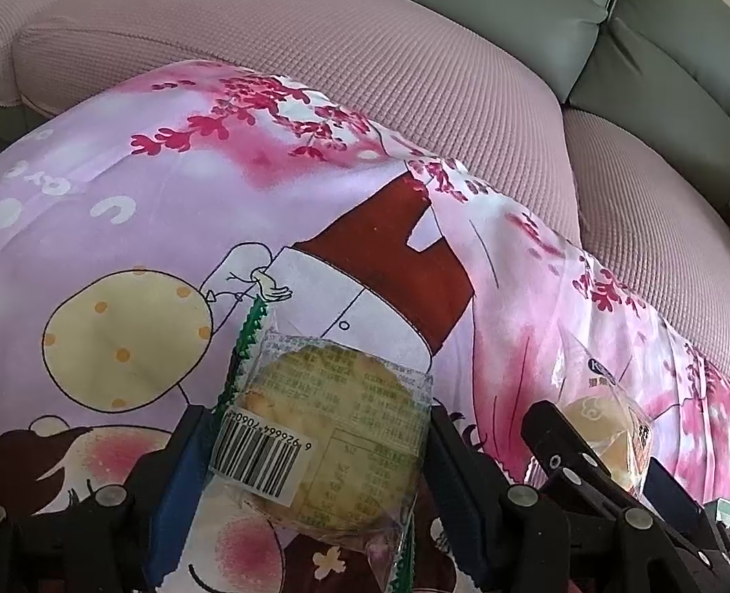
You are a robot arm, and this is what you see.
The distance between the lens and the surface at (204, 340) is 15 cm.
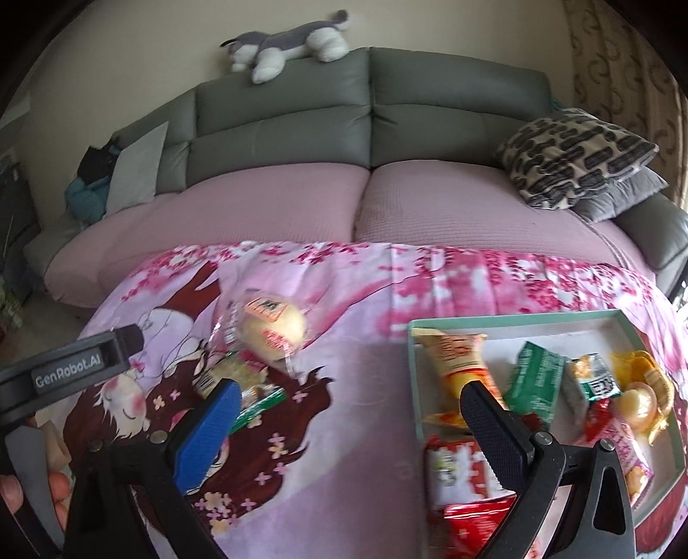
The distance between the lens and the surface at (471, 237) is 37 cm.
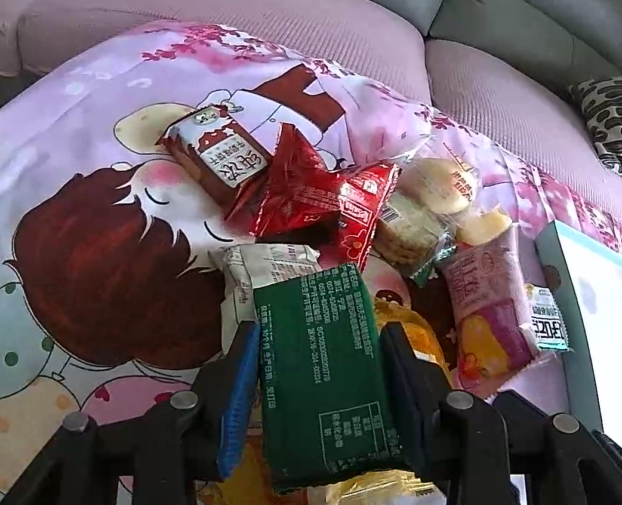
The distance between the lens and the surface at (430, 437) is 7 cm.
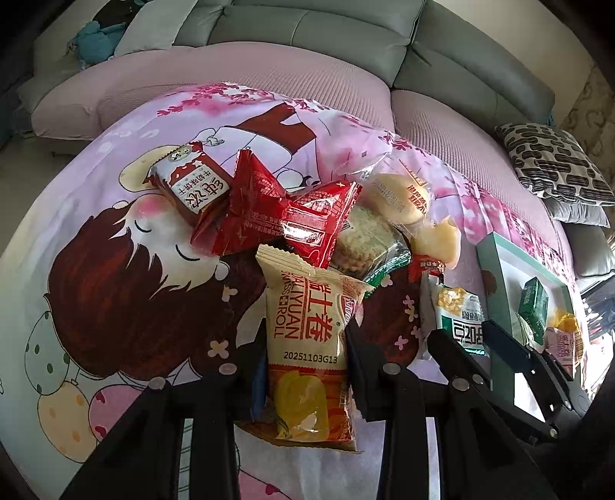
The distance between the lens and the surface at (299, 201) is 13 cm.
